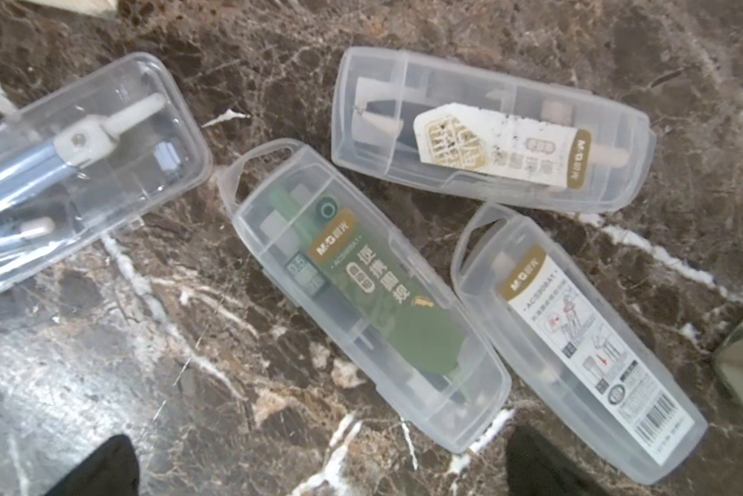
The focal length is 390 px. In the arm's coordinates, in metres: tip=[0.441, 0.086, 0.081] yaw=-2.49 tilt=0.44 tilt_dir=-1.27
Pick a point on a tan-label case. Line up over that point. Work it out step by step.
Tan-label case: at (493, 130)
Where the gripper would land: (295, 350)
Error right in the image ≈ 0.072 m
Error up in the image ≈ 0.083 m
Image right, in the arm's axes = (cos(yaw), sin(yaw)) = (cos(-2.49), sin(-2.49)) = (-0.795, -0.606)
Image up, in the arm's axes = (-sin(yaw), cos(yaw)) = (0.606, -0.795)
Move = error right × image right + error up × image up = 0.072 × (-0.795, -0.606) + 0.083 × (0.606, -0.795) = (-0.007, -0.110) m
Goal = tip + move = (0.441, 0.086) + (-0.007, -0.110) = (0.434, -0.024) m
Distance to move = √((-0.007)² + (-0.110)²) = 0.110 m
Already lined up (within 0.02 m)? 0.110 ≥ 0.02, so no
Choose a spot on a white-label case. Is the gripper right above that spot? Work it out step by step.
White-label case: at (576, 347)
Where the gripper would land: (295, 350)
Error right in the image ≈ 0.112 m
Error up in the image ≈ 0.004 m
Image right, in the arm's axes = (cos(yaw), sin(yaw)) = (cos(-2.49), sin(-2.49)) = (-0.795, -0.606)
Image up, in the arm's axes = (-sin(yaw), cos(yaw)) = (0.606, -0.795)
Move = error right × image right + error up × image up = 0.112 × (-0.795, -0.606) + 0.004 × (0.606, -0.795) = (-0.087, -0.071) m
Goal = tip + move = (0.441, 0.086) + (-0.087, -0.071) = (0.354, 0.015) m
Distance to move = √((-0.087)² + (-0.071)²) = 0.112 m
Lined up (within 0.02 m)? 0.112 ≥ 0.02, so no
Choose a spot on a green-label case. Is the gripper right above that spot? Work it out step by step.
Green-label case: at (368, 292)
Where the gripper would land: (295, 350)
Error right in the image ≈ 0.025 m
Error up in the image ≈ 0.026 m
Image right, in the arm's axes = (cos(yaw), sin(yaw)) = (cos(-2.49), sin(-2.49)) = (-0.795, -0.606)
Image up, in the arm's axes = (-sin(yaw), cos(yaw)) = (0.606, -0.795)
Move = error right × image right + error up × image up = 0.025 × (-0.795, -0.606) + 0.026 × (0.606, -0.795) = (-0.004, -0.036) m
Goal = tip + move = (0.441, 0.086) + (-0.004, -0.036) = (0.437, 0.050) m
Distance to move = √((-0.004)² + (-0.036)²) = 0.036 m
Lined up (within 0.02 m)? 0.036 ≥ 0.02, so no
